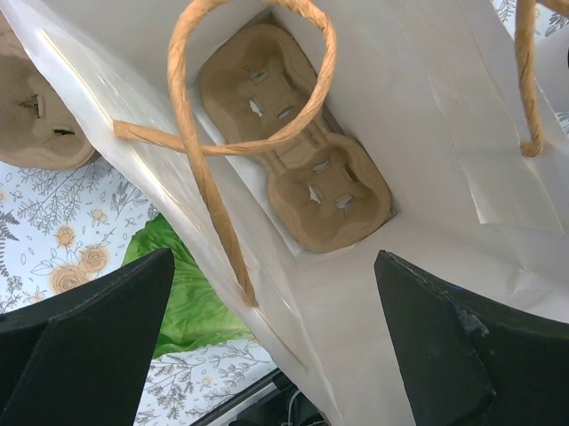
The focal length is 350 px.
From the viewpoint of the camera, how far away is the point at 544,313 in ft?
0.463

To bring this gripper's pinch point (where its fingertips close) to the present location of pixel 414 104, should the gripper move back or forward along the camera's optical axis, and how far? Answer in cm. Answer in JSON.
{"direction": "forward", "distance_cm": 2.6}

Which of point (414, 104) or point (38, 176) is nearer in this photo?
point (414, 104)

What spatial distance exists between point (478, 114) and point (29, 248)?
0.437m

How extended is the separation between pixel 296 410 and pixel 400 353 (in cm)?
31.8

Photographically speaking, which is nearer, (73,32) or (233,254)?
(233,254)

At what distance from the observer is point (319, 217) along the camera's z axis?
356 mm

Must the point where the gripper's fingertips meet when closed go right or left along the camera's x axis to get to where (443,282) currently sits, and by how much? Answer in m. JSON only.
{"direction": "right", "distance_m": 0.052}

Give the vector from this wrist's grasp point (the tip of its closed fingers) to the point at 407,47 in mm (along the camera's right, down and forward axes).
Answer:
(59, -92, 3)

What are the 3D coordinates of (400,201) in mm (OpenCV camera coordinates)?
(103, -13, 292)

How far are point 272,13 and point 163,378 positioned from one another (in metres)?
0.410

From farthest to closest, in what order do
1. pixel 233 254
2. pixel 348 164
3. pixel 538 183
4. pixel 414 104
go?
pixel 348 164, pixel 414 104, pixel 538 183, pixel 233 254

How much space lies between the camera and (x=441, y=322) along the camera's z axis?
9.1 centimetres

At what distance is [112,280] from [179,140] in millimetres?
47

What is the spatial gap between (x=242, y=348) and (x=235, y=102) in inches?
10.95

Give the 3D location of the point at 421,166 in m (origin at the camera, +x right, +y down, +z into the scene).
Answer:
(0.088, -0.031, 0.213)

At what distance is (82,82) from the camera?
0.357 ft

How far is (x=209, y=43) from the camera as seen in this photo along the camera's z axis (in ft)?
0.937

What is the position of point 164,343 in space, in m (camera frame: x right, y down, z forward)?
(-0.099, 0.112, 0.303)

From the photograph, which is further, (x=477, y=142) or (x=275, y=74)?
(x=275, y=74)

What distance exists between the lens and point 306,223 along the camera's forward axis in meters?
0.347

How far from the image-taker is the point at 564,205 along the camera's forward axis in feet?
0.400

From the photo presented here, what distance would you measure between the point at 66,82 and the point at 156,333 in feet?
0.299

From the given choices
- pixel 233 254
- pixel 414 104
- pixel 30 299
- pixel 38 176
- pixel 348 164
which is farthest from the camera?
pixel 30 299

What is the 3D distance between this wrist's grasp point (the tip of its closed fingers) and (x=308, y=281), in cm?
16.4

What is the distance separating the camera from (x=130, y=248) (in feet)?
0.978

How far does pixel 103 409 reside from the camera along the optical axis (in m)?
0.092
